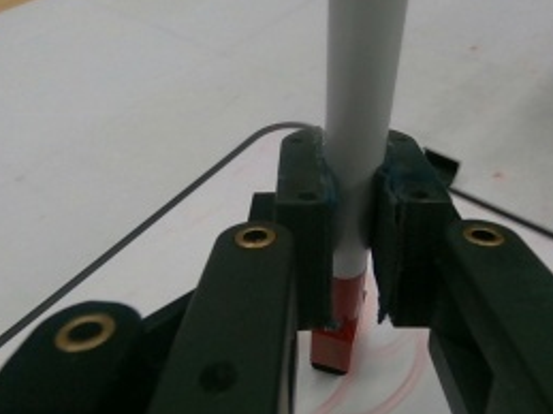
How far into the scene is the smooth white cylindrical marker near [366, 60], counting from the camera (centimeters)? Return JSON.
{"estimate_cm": 7.4}
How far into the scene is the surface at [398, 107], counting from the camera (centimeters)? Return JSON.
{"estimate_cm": 21.5}
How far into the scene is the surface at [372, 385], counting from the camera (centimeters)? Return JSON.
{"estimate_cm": 12.7}
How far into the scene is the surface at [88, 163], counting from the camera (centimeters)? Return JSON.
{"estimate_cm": 20.4}
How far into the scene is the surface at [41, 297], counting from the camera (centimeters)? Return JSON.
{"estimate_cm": 15.9}
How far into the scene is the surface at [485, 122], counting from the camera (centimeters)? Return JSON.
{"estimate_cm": 20.4}
